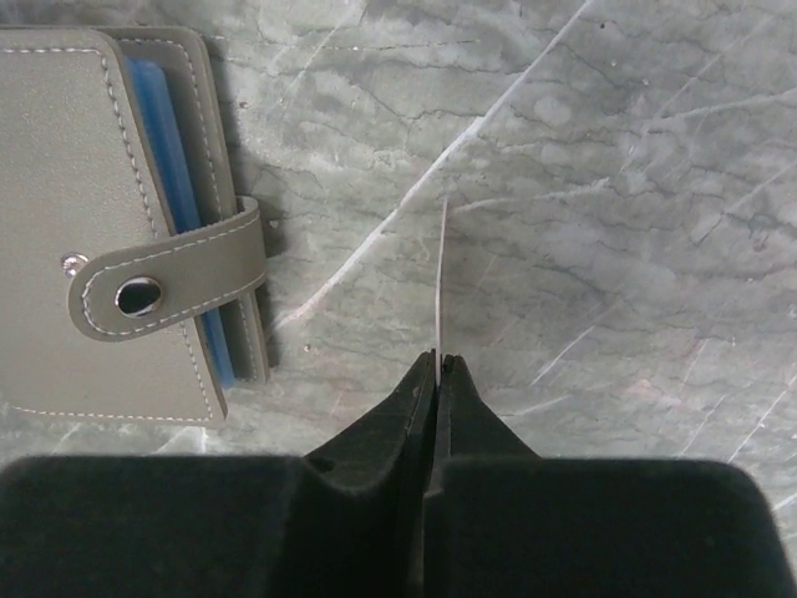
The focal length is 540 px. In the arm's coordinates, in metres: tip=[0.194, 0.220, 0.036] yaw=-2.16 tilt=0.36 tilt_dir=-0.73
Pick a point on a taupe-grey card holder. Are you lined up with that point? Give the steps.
Taupe-grey card holder: pixel (80, 292)
Where the gripper would land: (439, 311)
Error right in the picture ~ -0.074 m
Error up in the picture ~ 0.036 m
Picture right, in the arm's axes = (cos(yaw), sin(yaw)) = (cos(-2.16), sin(-2.16)) = (-0.556, -0.831)
Picture up, in the arm's axes = (-sin(yaw), cos(yaw)) = (0.831, -0.556)
Move = error right * picture right + error up * picture up = -0.074 * (-0.556, -0.831) + 0.036 * (0.831, -0.556) = (0.071, 0.041) m
New position = tip + move = (0.194, 0.220) + (0.071, 0.041) = (0.265, 0.261) m
Distance to move = sqrt(0.071**2 + 0.041**2) = 0.082 m
Lined up (within 0.02 m)? 0.082 >= 0.02, so no
